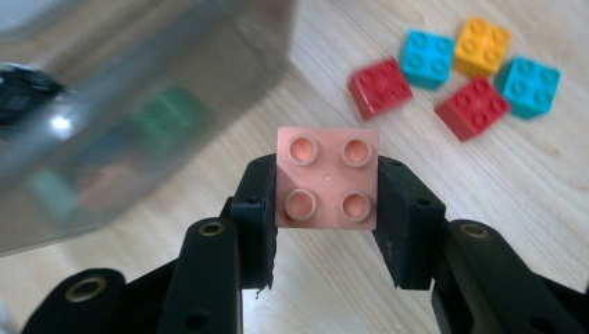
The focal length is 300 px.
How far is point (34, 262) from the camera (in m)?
0.20
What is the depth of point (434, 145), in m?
0.21
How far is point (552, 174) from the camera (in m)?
0.21
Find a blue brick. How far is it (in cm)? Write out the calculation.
Location: (428, 50)
Edge pixels: (421, 85), (432, 35)
Size in the image = sqrt((432 - 421)^2 + (85 - 35)^2) = 51 px
Physical size: about 3.4 cm
Distance = focal length * physical size / size in the image = 300 * 3.4 / 51 = 20.0 cm
